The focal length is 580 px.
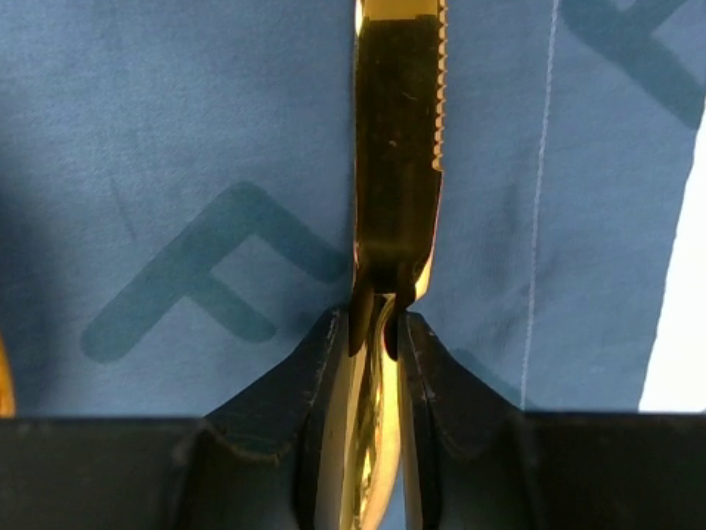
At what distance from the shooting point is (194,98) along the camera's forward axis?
0.110m

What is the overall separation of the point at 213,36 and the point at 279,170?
3.0 cm

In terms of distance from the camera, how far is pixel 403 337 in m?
0.126

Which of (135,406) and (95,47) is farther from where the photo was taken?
(135,406)

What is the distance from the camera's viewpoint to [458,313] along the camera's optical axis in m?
0.160

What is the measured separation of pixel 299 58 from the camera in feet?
0.367

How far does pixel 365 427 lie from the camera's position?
0.514ft

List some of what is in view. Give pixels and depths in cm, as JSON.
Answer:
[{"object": "cloth", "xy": [170, 108], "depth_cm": 11.0}, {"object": "serrated knife blade", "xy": [401, 108], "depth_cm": 11.7}]

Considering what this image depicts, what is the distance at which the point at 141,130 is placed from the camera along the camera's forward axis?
111 millimetres

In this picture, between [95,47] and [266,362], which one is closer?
[95,47]

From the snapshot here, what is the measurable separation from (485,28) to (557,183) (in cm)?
4.7

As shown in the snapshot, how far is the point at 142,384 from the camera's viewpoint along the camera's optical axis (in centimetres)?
14.2

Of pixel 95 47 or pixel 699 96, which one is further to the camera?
pixel 699 96

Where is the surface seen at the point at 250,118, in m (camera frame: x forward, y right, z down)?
(0.115, -0.020, -0.029)

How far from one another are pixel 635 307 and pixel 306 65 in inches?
5.17

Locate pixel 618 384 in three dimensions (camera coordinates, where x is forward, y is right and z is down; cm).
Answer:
(19.9, 9.2, 4.1)

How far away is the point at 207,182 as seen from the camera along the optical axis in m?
0.120

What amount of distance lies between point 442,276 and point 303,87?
0.062 m
